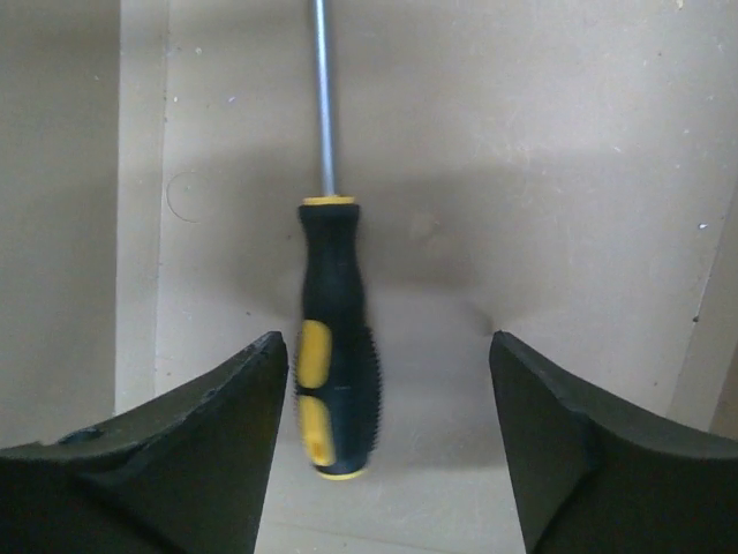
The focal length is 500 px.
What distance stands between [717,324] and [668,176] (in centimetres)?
4.9

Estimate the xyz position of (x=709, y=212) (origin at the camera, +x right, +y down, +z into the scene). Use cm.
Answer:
(10.1, -1.9, 14.1)

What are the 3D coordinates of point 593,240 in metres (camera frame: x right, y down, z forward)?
(0.068, -0.011, 0.147)

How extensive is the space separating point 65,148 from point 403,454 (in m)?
0.135

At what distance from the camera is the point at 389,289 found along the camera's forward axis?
15.8 centimetres

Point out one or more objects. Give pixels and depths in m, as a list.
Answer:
- bin floor (551, 173): 0.145 m
- screwdriver (334, 335): 0.153 m

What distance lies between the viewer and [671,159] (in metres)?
0.139

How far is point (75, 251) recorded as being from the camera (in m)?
0.136

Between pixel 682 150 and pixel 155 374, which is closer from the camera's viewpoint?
pixel 682 150

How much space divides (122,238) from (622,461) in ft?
0.478

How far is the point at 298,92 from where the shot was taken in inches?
5.80

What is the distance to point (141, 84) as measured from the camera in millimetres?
147

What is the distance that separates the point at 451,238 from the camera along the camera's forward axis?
15.2 cm

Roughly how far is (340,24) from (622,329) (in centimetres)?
12.5

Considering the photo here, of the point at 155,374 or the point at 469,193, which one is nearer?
the point at 469,193

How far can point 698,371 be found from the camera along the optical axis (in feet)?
0.496

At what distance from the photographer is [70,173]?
0.428 ft
